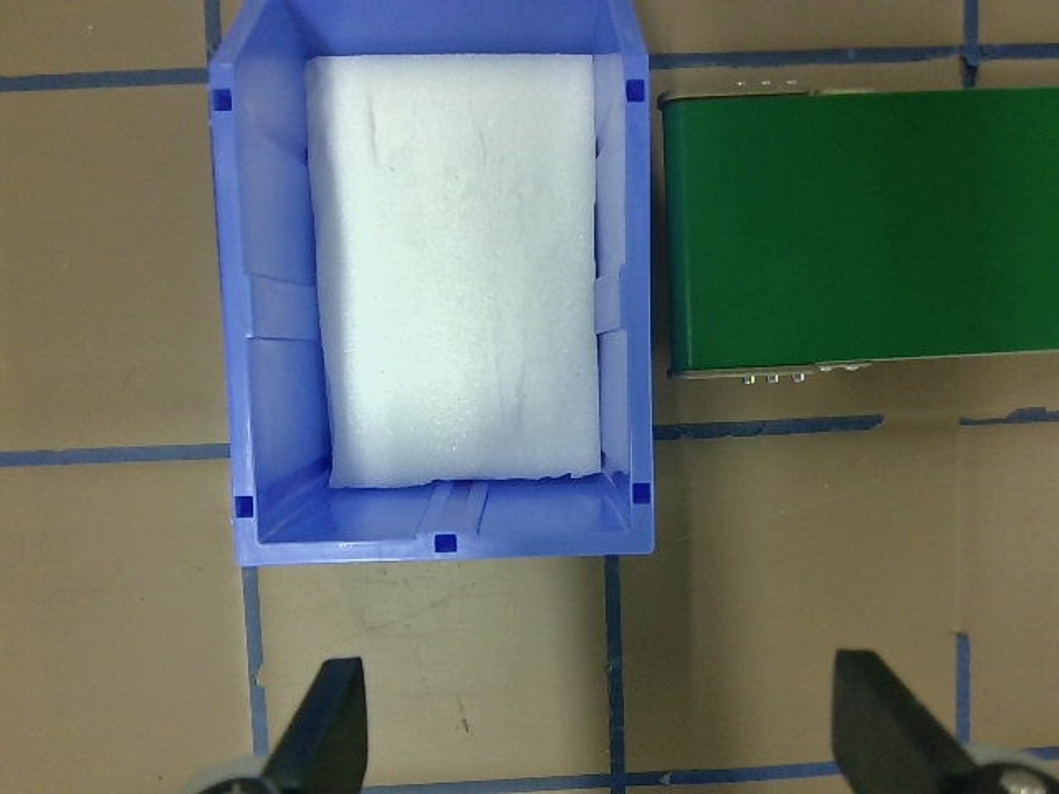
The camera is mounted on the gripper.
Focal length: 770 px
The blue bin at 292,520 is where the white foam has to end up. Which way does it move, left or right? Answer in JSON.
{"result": "left"}
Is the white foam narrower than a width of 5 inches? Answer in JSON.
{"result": false}
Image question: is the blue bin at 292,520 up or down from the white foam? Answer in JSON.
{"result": "down"}
